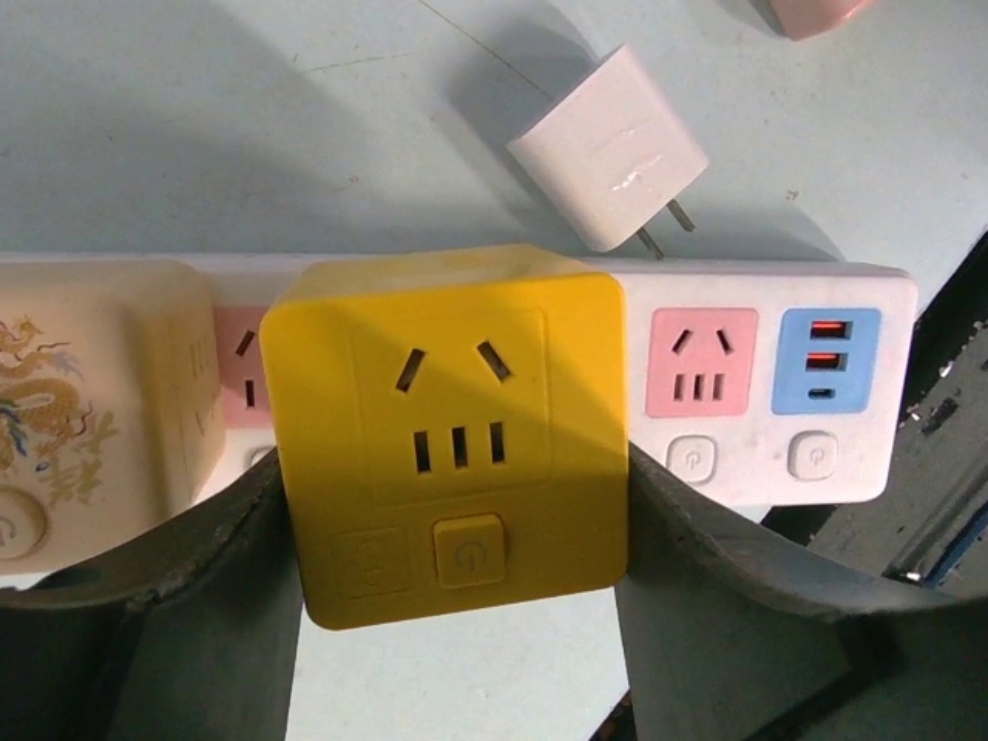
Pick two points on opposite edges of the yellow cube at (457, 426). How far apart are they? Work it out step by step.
Real size ≈ 5.8 cm
Edge pixels: (280, 454), (624, 400)
Size in pixels = √((624 − 280)² + (454 − 400)²) = 348 px
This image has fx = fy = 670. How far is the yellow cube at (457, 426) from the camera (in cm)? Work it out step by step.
Depth = focal length × real size / size in pixels = 670 × 5.8 / 348 = 11.2 cm
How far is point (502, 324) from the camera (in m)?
0.11
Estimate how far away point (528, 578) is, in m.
0.12
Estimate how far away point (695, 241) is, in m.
0.22
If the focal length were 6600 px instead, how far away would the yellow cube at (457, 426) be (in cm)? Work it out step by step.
Depth = focal length × real size / size in pixels = 6600 × 5.8 / 348 = 110.0 cm
